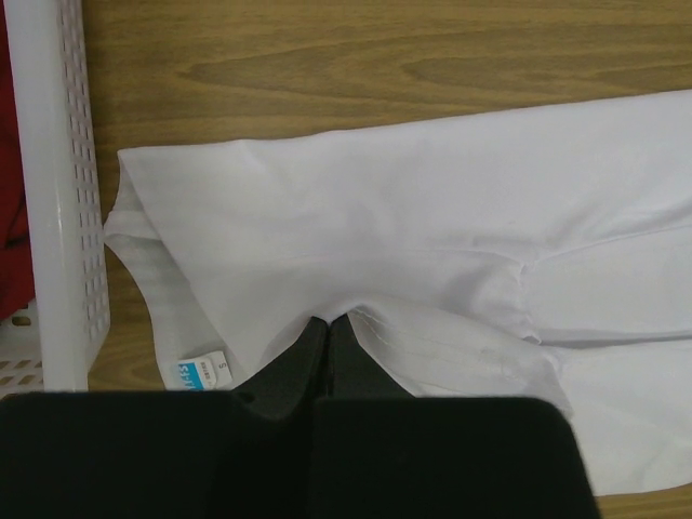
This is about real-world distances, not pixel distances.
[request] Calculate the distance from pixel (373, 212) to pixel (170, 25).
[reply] 14.8 centimetres
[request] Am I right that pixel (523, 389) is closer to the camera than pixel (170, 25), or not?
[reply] no
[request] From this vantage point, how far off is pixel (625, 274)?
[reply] 26.0 centimetres
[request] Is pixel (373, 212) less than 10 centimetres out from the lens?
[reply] no
